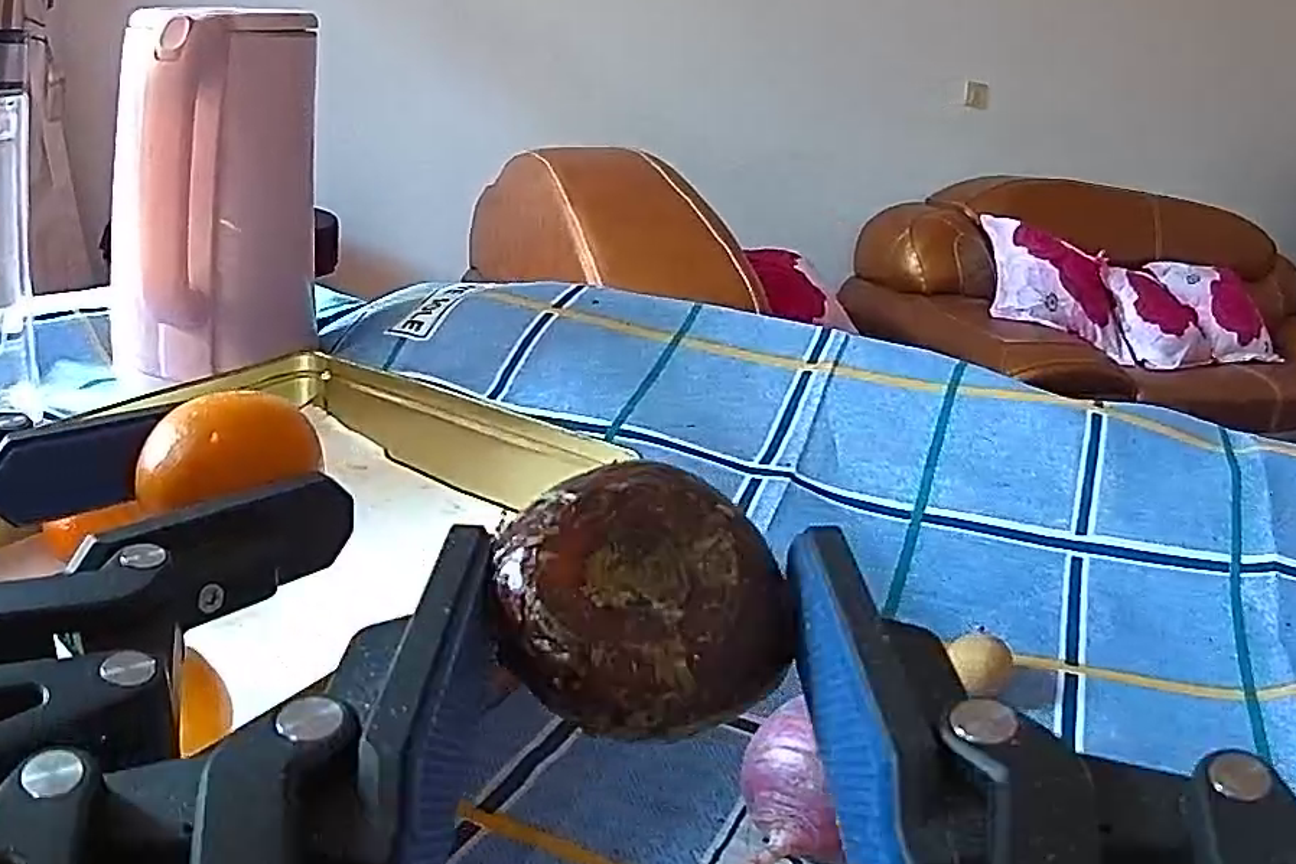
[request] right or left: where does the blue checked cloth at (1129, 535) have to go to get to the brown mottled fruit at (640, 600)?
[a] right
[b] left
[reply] [b] left
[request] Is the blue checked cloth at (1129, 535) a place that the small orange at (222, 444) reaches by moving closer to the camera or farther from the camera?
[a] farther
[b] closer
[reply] [a] farther
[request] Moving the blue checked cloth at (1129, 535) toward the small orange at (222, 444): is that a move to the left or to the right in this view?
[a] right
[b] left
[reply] [b] left
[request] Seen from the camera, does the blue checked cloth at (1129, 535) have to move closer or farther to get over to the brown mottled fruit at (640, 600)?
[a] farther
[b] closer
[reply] [b] closer
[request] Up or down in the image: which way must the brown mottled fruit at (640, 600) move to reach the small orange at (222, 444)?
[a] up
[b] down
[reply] [a] up
